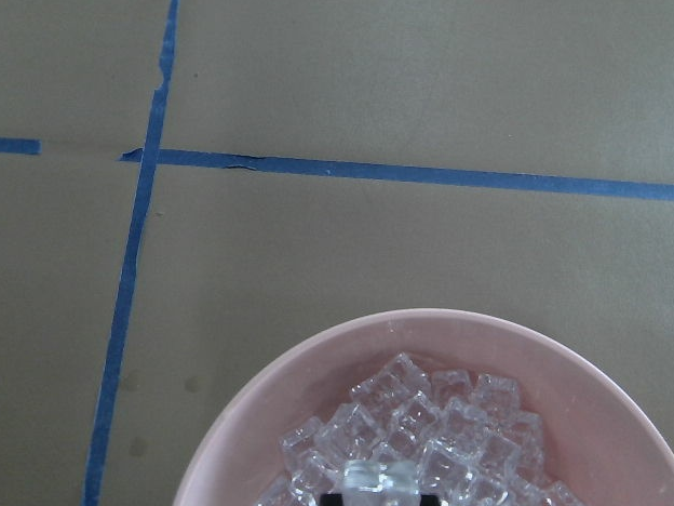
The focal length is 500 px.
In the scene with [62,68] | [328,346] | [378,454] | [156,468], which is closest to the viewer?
[328,346]

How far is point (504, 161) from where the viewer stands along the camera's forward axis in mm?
315

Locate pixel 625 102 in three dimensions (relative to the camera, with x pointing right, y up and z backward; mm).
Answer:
(187, 97, -322)

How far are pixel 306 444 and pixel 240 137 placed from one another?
190 mm

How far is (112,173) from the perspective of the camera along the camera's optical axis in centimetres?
31.7

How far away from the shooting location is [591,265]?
0.30 metres

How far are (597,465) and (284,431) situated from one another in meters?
0.14

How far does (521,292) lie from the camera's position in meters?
0.30

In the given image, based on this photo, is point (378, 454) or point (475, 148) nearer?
point (378, 454)

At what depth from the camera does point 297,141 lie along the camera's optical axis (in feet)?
1.05

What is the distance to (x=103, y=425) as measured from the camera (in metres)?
0.29

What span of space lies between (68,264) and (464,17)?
301mm

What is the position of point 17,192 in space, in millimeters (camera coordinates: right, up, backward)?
(-202, 38, -315)

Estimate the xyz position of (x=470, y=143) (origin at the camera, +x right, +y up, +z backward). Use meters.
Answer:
(0.085, 0.070, -0.317)

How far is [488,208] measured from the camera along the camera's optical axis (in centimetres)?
30.9

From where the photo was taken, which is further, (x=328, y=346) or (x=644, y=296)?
(x=644, y=296)

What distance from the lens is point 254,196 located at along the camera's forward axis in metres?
0.31

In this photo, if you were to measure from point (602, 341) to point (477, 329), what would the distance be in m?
0.14

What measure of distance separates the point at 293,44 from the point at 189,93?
0.249 ft

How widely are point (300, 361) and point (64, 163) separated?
222mm

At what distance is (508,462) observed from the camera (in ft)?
0.77

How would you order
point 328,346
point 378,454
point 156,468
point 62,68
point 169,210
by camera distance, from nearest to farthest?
1. point 328,346
2. point 378,454
3. point 156,468
4. point 169,210
5. point 62,68

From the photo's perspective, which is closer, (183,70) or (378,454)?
(378,454)
